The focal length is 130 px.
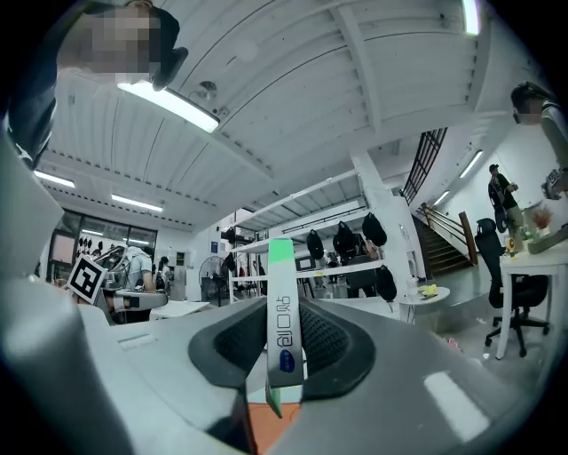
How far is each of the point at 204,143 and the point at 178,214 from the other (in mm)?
2839

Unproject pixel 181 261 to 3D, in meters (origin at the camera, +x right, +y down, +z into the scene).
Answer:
(-3.215, 1.008, 3.596)

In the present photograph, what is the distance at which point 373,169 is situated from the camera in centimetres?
144.3

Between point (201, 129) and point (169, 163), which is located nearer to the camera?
point (201, 129)

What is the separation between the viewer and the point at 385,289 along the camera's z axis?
0.764 m

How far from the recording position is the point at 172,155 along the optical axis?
65.47 inches

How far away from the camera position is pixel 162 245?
3.433m

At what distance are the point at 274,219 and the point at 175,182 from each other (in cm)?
225.7

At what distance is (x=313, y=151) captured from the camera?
210.9cm

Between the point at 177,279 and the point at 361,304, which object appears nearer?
the point at 361,304

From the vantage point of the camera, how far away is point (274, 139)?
1833 millimetres

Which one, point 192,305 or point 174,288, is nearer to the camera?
point 192,305

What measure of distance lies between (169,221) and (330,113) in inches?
203.33

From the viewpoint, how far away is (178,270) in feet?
11.311

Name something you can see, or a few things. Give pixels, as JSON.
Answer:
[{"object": "orange box", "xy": [275, 430]}, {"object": "package", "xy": [282, 330]}]

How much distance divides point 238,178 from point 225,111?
1367 mm

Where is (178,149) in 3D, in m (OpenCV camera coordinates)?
(-1.631, -1.255, 1.598)

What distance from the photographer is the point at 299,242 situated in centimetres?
178.8
